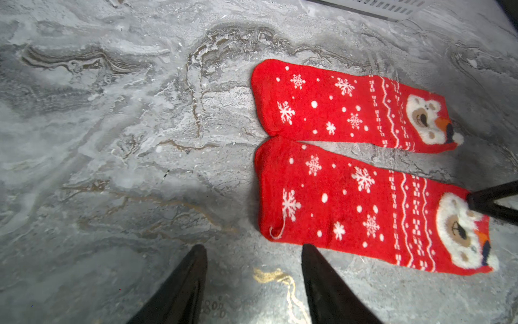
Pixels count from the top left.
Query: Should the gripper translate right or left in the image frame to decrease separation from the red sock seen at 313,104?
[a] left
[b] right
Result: b
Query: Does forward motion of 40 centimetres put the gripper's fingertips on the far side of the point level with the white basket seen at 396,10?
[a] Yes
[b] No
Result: a
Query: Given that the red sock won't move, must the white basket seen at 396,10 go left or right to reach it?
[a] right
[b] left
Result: b
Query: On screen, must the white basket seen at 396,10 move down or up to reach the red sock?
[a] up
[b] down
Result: b
